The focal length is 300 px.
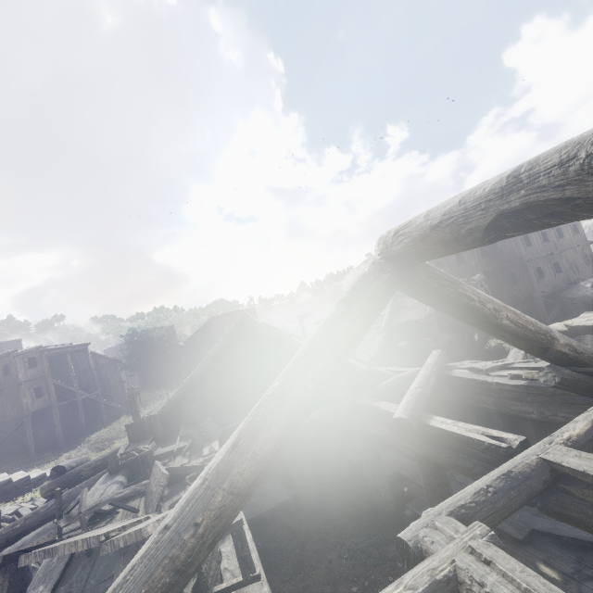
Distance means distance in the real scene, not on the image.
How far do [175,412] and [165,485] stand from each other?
6571 mm

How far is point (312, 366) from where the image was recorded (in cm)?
266

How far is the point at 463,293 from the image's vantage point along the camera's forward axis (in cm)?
338

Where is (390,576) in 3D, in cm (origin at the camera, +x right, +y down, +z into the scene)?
(205, 612, 647)

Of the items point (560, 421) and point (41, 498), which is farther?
point (41, 498)

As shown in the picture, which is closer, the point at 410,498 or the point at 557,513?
the point at 557,513

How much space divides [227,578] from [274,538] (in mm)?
6656

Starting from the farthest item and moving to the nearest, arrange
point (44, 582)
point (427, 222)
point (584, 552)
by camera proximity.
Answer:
1. point (584, 552)
2. point (44, 582)
3. point (427, 222)

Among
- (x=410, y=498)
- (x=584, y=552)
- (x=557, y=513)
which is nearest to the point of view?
(x=557, y=513)

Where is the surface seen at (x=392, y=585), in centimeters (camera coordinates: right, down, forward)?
(87, 263, 270)

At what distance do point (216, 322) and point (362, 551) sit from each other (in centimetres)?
4071

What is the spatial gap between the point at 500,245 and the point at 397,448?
71.1 feet

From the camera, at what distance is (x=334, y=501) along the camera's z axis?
958cm

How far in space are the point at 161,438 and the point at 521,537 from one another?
377 inches

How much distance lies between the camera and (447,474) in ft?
19.7

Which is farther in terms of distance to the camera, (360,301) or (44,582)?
(44,582)

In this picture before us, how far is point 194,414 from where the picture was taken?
9945 mm

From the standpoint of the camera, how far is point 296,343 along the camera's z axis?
9.88 metres

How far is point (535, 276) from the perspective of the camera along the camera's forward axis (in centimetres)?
2347

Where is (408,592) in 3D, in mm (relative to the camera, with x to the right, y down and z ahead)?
(974, 2582, 2586)

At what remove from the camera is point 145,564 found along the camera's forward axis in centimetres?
211

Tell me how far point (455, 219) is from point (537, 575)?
9.94ft

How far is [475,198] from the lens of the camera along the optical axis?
203 centimetres
